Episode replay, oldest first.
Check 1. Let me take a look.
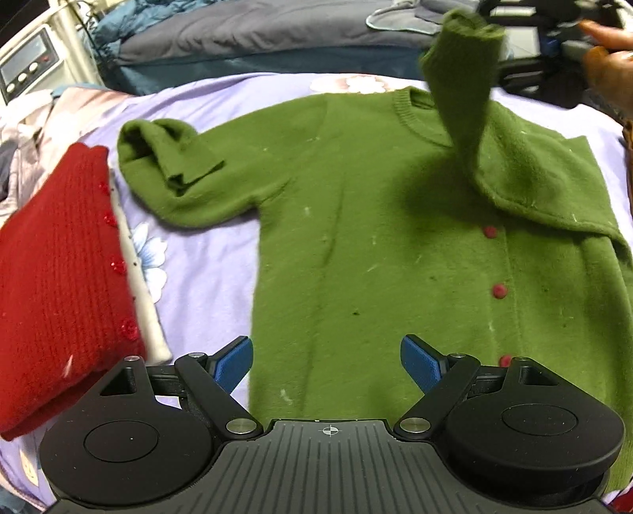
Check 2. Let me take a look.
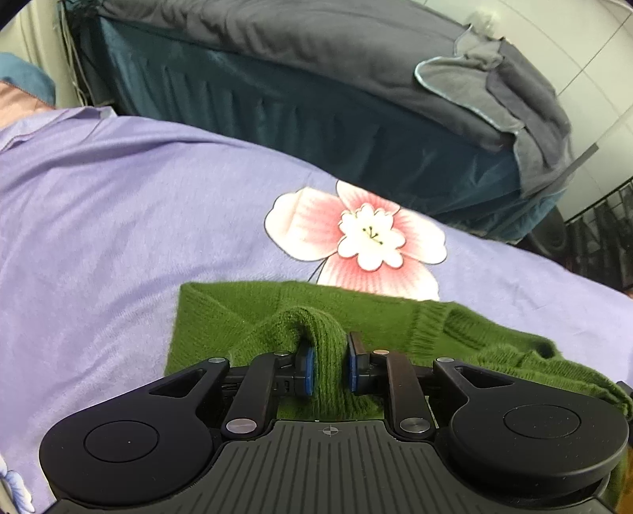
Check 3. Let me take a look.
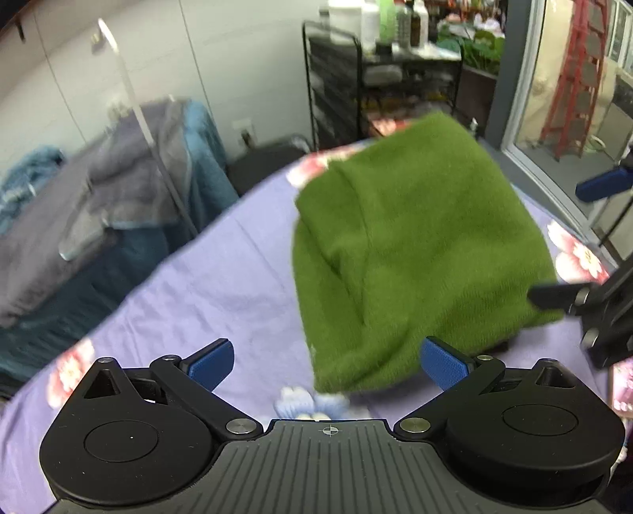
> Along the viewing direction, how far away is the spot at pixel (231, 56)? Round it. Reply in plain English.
From the lens, the spot at pixel (231, 56) is about 0.87 meters away.
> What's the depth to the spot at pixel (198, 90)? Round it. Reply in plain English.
From the viewpoint of this photo, the spot at pixel (198, 90) is 0.93 meters away.
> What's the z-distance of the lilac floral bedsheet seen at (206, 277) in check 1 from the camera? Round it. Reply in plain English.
From the look of it, the lilac floral bedsheet seen at (206, 277) in check 1 is 0.26 meters from the camera.
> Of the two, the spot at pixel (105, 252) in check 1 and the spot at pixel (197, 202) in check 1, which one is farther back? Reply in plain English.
Out of the spot at pixel (105, 252) in check 1 and the spot at pixel (197, 202) in check 1, the one further from the camera is the spot at pixel (197, 202) in check 1.
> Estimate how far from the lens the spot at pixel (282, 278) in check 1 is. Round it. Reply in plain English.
The image puts the spot at pixel (282, 278) in check 1 at a depth of 0.24 meters.
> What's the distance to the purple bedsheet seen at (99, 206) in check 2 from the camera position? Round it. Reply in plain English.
The purple bedsheet seen at (99, 206) in check 2 lies at roughly 0.19 meters from the camera.
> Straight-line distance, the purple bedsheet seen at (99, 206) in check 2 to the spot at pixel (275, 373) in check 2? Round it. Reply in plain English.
The straight-line distance between the purple bedsheet seen at (99, 206) in check 2 and the spot at pixel (275, 373) in check 2 is 0.21 meters.
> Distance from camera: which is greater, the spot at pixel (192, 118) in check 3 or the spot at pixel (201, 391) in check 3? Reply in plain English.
Out of the spot at pixel (192, 118) in check 3 and the spot at pixel (201, 391) in check 3, the one further from the camera is the spot at pixel (192, 118) in check 3.
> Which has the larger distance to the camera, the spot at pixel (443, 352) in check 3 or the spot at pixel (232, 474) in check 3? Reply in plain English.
As for the spot at pixel (443, 352) in check 3 and the spot at pixel (232, 474) in check 3, the farther away is the spot at pixel (443, 352) in check 3.
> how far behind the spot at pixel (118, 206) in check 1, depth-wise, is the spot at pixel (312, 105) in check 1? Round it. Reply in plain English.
Along the optical axis, the spot at pixel (312, 105) in check 1 is offset behind the spot at pixel (118, 206) in check 1 by 0.08 meters.
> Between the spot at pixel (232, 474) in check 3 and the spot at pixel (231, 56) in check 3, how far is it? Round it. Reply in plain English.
The spot at pixel (231, 56) in check 3 and the spot at pixel (232, 474) in check 3 are 1.24 meters apart.
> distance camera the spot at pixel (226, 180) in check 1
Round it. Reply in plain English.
The spot at pixel (226, 180) in check 1 sits 0.28 meters from the camera.
